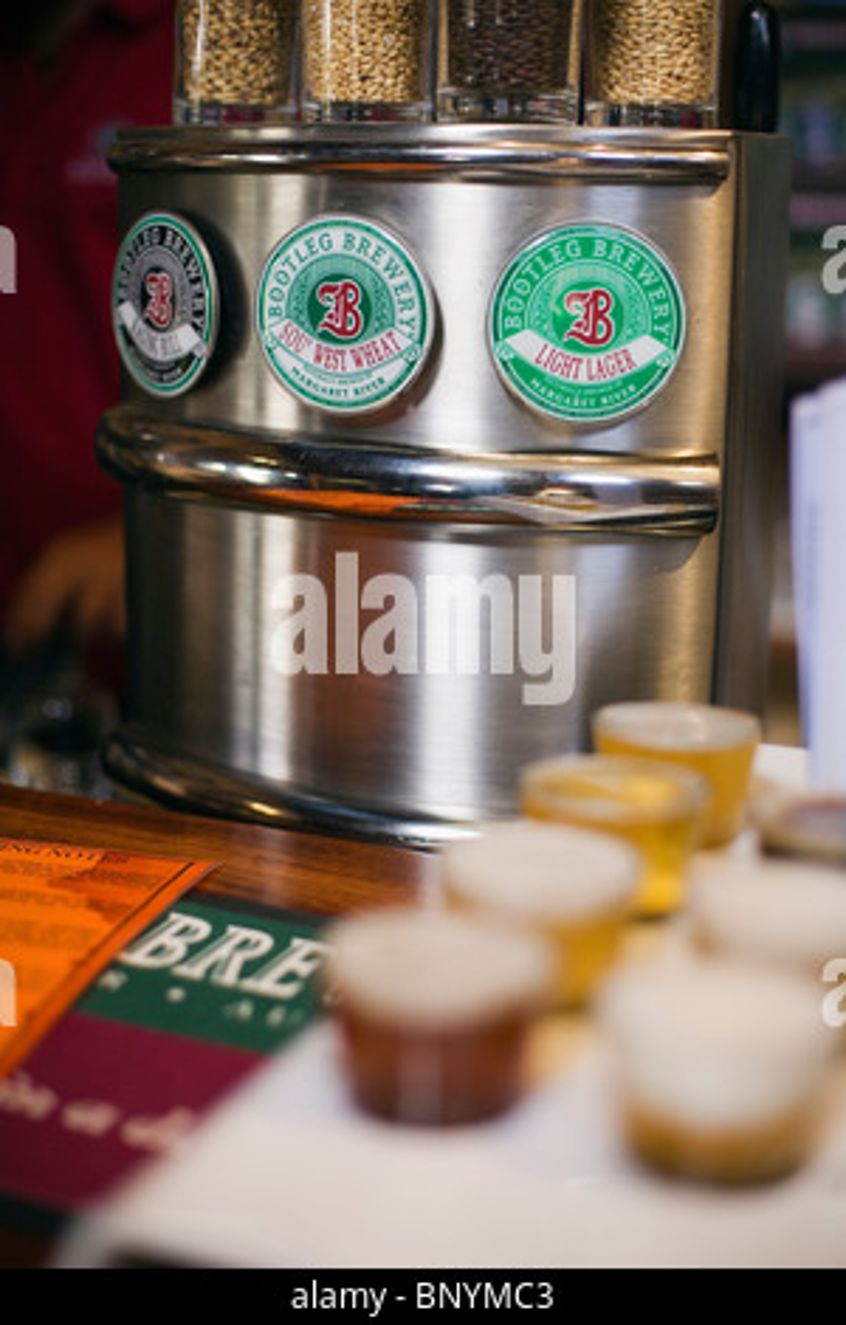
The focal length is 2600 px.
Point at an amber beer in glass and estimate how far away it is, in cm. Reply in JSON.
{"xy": [624, 813], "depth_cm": 86.9}
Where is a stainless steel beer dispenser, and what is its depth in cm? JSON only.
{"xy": [432, 452], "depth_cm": 111.0}
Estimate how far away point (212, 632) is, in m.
1.199
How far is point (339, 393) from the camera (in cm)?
111.8
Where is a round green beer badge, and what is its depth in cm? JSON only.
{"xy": [587, 322], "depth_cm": 108.7}
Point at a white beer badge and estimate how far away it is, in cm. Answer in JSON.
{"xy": [345, 314], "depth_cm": 110.7}
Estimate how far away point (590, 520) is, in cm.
110.6
